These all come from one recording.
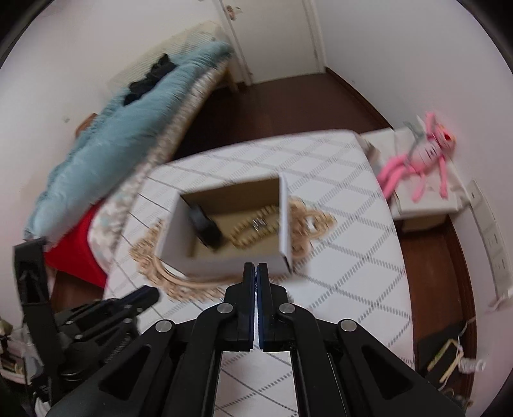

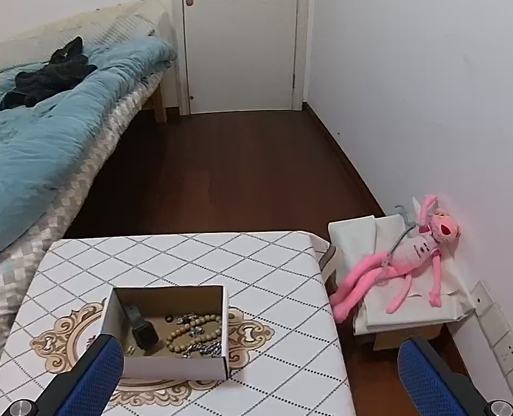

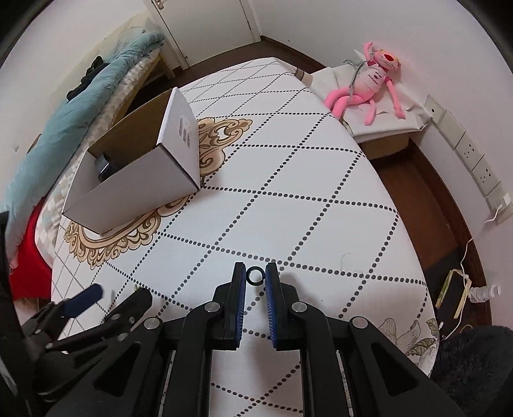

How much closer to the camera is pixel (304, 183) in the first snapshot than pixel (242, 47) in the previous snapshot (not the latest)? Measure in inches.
71.8 inches.
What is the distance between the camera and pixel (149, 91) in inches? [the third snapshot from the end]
~42.4 inches.
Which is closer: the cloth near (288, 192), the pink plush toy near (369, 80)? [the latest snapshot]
The cloth.
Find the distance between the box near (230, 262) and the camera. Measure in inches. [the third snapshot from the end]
~9.2 inches.
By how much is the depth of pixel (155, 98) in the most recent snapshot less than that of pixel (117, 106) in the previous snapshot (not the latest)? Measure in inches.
43.5 inches.
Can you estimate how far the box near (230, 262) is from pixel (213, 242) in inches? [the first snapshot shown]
~3.0 inches.
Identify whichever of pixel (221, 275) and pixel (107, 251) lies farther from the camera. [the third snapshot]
Pixel (107, 251).
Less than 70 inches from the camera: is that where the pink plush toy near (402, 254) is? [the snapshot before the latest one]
Yes.
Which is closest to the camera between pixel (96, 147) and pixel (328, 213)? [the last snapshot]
Pixel (328, 213).
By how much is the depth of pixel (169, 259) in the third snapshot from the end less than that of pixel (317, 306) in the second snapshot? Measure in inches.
10.6 inches.
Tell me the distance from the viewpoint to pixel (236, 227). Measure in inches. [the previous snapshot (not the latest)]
~54.7 inches.
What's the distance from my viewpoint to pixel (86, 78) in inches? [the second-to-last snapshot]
~50.3 inches.
